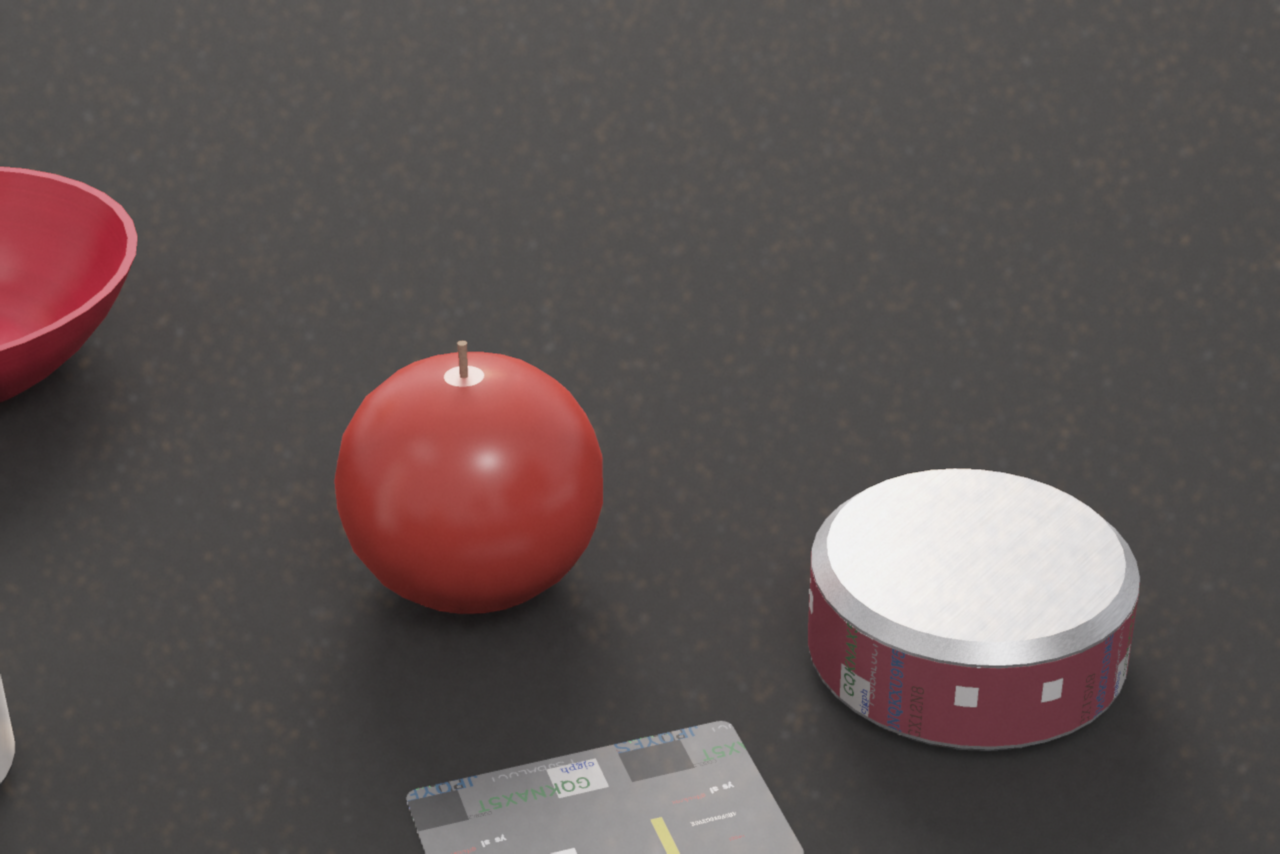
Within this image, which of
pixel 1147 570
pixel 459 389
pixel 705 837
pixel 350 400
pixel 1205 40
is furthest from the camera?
pixel 1205 40

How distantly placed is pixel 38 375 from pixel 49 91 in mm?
271

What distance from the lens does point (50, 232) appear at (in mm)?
740

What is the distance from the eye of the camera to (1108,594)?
1.784ft

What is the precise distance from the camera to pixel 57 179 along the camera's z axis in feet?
2.425

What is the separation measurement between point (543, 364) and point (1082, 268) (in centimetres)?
20.0

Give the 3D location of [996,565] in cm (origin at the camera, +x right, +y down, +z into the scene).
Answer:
(9.2, 3.6, 55.5)

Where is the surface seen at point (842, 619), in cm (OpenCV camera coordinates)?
(5.1, 4.9, 54.4)

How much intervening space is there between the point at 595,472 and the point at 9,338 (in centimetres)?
24.6

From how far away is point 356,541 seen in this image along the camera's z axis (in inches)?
22.62

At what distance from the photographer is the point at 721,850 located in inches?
20.29

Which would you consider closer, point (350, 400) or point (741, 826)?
point (741, 826)

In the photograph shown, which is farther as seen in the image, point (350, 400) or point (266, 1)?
point (266, 1)

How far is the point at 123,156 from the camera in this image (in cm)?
84.9

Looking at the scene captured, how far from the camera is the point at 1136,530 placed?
2.061ft

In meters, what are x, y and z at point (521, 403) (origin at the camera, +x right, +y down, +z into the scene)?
(-0.031, -0.006, 0.567)

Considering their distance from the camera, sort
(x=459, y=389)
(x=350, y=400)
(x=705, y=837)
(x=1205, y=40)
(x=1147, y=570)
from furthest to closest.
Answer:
1. (x=1205, y=40)
2. (x=350, y=400)
3. (x=1147, y=570)
4. (x=459, y=389)
5. (x=705, y=837)

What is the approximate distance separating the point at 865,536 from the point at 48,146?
0.438 m

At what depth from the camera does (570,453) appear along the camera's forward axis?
1.868 feet

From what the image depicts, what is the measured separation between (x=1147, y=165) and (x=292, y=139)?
0.338 m

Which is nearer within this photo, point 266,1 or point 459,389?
point 459,389

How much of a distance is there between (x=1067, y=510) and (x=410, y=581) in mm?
176

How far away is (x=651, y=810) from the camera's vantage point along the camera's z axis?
527 mm
